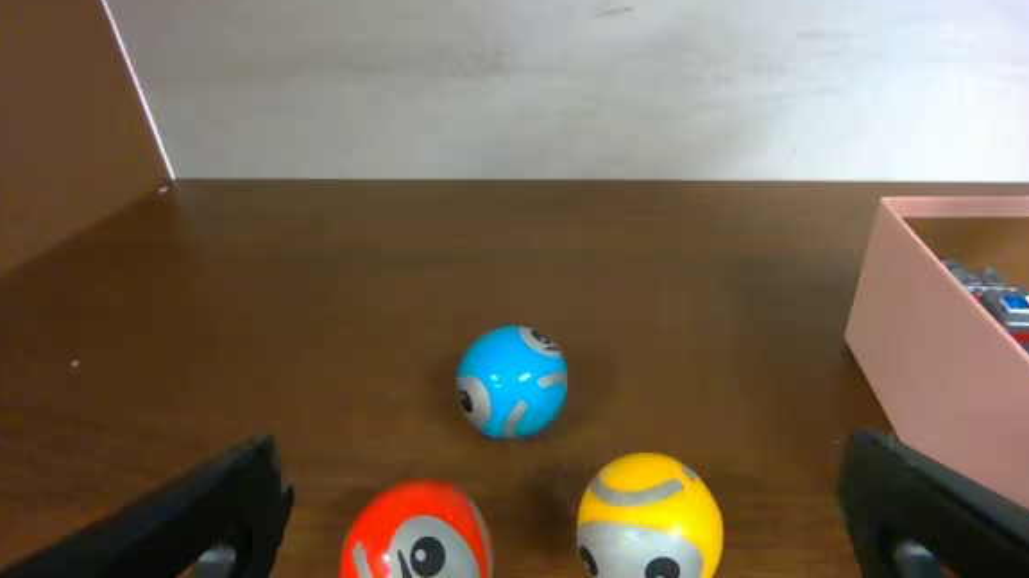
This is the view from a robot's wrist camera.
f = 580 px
Looking at the red ball at (417, 535) and the blue ball at (514, 369), what sits nearer the lens is the red ball.
Width-wise, the blue ball at (514, 369) comes in at 0.056 m.
The distance between the lens and the yellow ball at (648, 527) is 0.213 m.
The 3D distance between the blue ball at (514, 369) and the red ball at (417, 535) comes to 0.100 m.
